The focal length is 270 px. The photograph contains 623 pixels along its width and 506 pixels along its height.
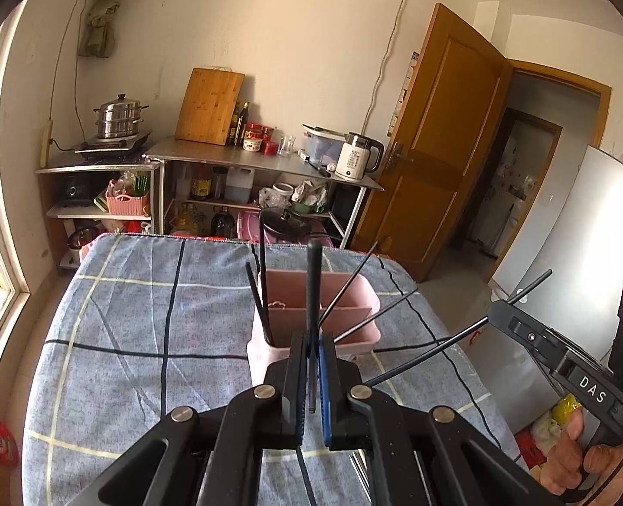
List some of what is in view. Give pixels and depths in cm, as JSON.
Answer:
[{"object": "blue checked tablecloth", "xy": [144, 314], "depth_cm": 35.9}, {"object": "steamer pot", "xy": [118, 116], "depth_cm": 90.3}, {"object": "bamboo cutting board", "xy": [209, 105], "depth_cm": 124.9}, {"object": "pink utensil holder", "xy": [357, 309], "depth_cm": 33.4}, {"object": "kettle", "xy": [357, 157], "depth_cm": 124.6}]

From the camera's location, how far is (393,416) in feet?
0.210

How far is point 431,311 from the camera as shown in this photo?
0.569 metres

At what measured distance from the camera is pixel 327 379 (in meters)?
0.083

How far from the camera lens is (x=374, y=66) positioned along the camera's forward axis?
1.370m

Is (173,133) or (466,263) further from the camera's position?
(466,263)

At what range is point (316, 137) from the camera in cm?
136.9

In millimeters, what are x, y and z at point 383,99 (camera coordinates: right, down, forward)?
(472, -1029, 1521)

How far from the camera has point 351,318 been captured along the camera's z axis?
0.336 metres

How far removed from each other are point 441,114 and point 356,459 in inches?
65.08

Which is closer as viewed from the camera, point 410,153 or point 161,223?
point 161,223

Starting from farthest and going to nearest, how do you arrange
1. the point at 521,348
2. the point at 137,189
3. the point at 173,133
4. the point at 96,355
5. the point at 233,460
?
the point at 173,133 > the point at 137,189 > the point at 521,348 > the point at 96,355 > the point at 233,460

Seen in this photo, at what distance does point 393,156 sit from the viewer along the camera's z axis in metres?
1.387

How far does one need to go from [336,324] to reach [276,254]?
304 millimetres

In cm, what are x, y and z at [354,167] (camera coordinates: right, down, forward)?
(21.4, -42.8, 127.1)

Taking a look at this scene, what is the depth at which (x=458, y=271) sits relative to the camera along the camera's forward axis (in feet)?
8.483

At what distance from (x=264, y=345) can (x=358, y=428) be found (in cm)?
22.5

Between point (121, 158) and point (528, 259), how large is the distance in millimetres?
3304
